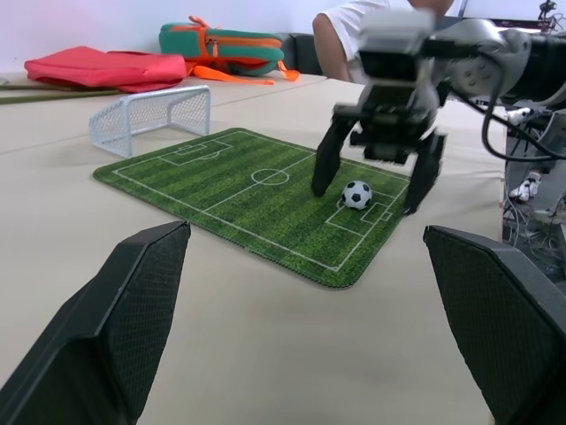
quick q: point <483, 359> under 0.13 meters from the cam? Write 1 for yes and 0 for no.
1

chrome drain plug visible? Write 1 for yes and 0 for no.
0

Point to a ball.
<358, 196>

